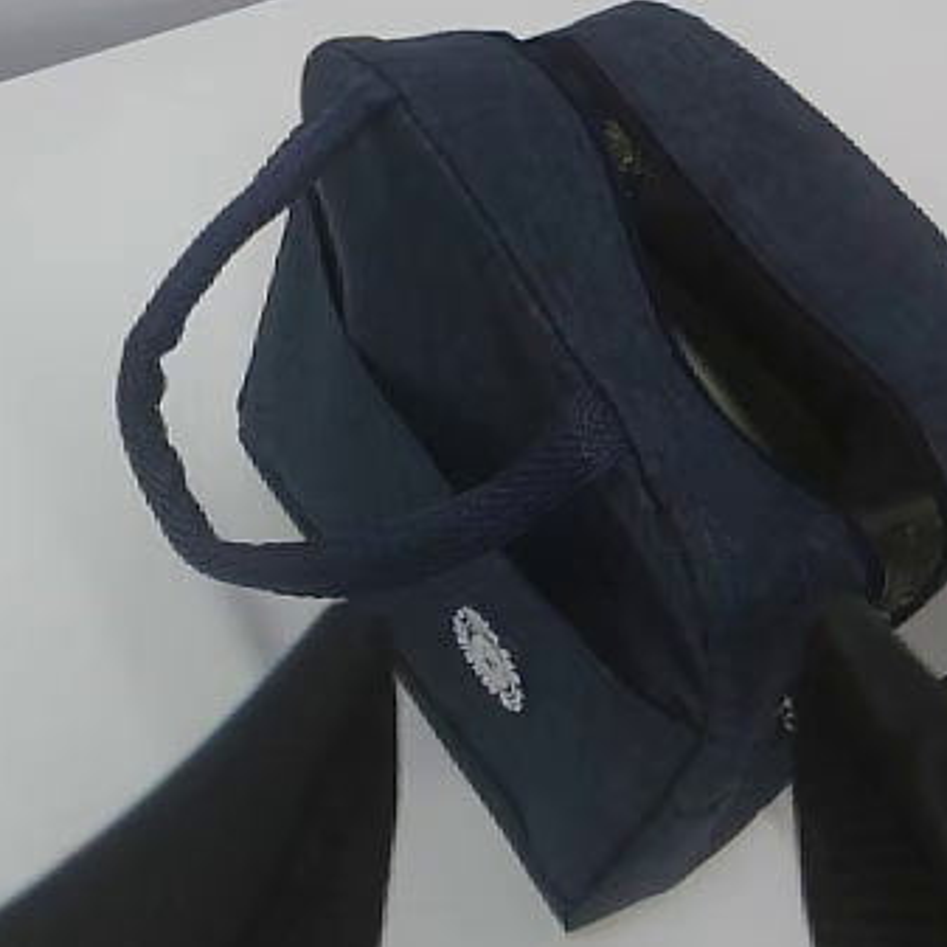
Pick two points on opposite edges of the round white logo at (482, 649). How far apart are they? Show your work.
True size ≈ 3.0 cm
Edges: (456, 610), (521, 708)
Apparent size = √((521 - 456)² + (708 - 610)²) = 118 px
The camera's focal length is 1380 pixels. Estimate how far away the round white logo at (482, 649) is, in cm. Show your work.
Depth = focal length · true size / apparent size = 1380 · 3.0 / 118 = 35.1 cm
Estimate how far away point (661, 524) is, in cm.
28.8
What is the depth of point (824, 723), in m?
0.11
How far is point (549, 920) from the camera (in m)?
0.41
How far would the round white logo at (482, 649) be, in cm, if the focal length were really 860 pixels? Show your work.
Depth = focal length · true size / apparent size = 860 · 3.0 / 118 = 21.9 cm
